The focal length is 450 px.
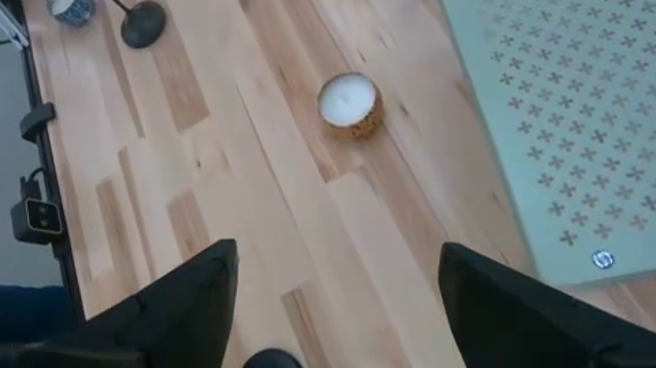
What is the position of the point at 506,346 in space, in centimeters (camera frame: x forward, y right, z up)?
(8.0, 3.1, -2.9)

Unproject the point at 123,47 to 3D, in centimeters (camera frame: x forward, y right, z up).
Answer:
(58.4, -27.8, 18.7)

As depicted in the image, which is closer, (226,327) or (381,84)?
(226,327)

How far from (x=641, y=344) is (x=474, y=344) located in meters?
0.03

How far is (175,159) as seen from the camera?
0.51 m

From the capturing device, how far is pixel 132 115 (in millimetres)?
545

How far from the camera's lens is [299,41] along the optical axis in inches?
19.85

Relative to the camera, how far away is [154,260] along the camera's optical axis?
0.47 metres

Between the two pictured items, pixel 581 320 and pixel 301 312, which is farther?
pixel 301 312

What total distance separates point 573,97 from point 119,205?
18.42 inches

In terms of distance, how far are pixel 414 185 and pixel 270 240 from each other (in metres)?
0.15

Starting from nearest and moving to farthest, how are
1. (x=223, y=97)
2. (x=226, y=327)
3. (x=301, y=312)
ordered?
1. (x=226, y=327)
2. (x=301, y=312)
3. (x=223, y=97)

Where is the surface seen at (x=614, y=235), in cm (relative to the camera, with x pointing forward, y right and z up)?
(22.4, 13.9, -2.5)

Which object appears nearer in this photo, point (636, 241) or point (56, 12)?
point (636, 241)

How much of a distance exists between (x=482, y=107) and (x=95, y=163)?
18.67 inches

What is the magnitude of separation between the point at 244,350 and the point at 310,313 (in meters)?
0.07

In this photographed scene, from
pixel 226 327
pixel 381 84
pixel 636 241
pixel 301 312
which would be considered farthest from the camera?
pixel 381 84

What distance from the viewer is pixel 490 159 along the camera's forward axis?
1.322 feet

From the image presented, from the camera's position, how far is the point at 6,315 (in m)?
0.83

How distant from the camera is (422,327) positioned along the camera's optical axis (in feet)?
1.24

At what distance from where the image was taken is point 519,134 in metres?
0.25

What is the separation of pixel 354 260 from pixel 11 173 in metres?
1.85

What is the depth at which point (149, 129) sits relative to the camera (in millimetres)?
532
